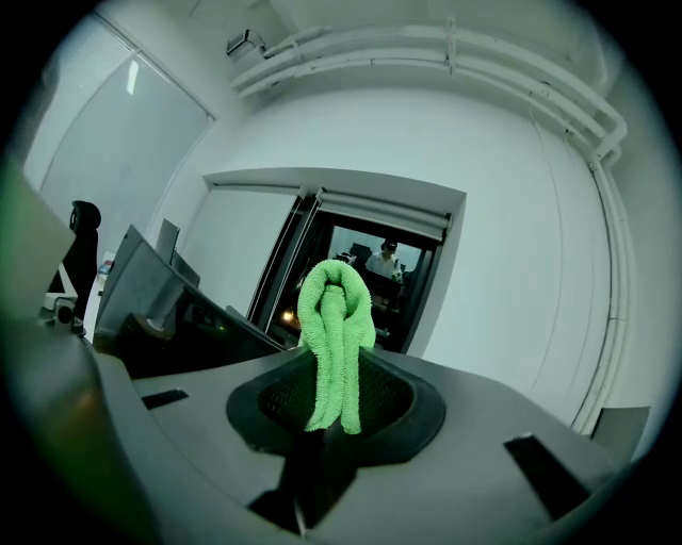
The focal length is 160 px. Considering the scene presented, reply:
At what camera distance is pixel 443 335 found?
0.431m

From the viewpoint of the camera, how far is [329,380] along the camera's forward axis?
3.51 inches

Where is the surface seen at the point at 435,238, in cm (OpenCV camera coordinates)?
(45.6, -14.5, 70.8)

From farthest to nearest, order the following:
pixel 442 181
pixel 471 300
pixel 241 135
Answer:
pixel 241 135, pixel 442 181, pixel 471 300

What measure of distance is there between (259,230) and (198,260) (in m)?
0.754

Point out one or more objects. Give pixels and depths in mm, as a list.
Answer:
- cloth [333,342]: 93 mm

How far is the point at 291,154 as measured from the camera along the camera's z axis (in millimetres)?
827

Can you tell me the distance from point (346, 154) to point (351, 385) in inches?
34.92

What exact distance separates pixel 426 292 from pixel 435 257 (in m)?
0.178

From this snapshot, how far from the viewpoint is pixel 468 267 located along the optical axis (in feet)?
1.473

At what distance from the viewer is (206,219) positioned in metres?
1.224

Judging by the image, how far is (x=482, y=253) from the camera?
442mm

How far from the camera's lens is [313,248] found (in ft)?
3.350

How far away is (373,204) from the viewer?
799mm

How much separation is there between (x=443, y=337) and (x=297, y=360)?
520 millimetres

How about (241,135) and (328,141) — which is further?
(241,135)

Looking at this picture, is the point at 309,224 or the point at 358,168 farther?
the point at 309,224

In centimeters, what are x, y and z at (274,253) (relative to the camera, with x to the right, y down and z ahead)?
(-40.6, -9.0, 92.5)
